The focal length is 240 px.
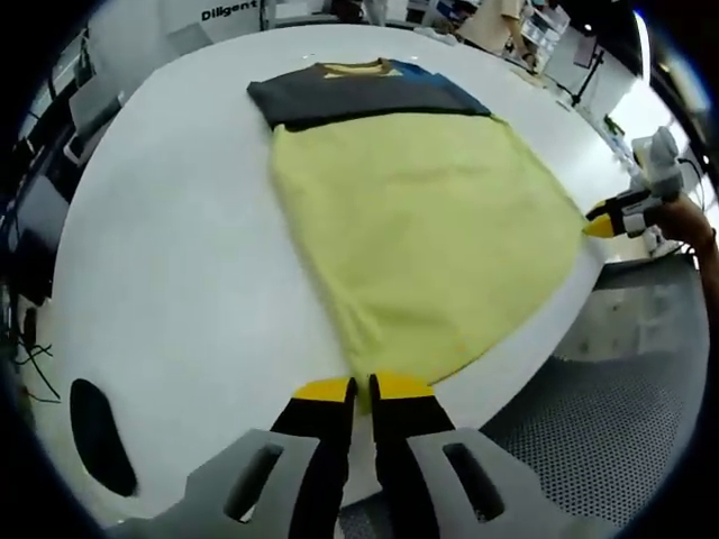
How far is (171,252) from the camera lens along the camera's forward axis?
0.134 m

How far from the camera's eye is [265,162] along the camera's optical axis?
0.178 metres

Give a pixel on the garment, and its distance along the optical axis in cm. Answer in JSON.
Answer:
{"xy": [421, 241], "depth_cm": 16.2}

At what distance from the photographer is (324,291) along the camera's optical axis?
0.141 m

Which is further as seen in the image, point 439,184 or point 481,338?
point 439,184

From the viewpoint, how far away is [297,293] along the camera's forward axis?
0.454 ft

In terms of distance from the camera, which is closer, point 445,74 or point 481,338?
point 481,338

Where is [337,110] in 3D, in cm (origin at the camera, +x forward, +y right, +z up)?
(21.0, -2.9, 16.8)

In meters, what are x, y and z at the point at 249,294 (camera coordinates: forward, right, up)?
(0.133, -0.070, -0.015)

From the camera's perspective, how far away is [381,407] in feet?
0.263

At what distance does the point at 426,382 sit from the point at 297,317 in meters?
0.085

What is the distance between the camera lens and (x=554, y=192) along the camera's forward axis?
0.233 metres

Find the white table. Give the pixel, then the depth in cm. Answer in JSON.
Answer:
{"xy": [169, 281], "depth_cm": 12.6}

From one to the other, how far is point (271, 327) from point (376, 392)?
0.072 metres

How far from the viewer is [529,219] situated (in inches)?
7.73

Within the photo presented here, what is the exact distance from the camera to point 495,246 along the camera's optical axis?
0.568ft

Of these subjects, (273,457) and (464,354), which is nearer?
(273,457)

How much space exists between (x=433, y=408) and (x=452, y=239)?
0.124m

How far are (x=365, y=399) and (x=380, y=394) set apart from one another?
3.4 centimetres
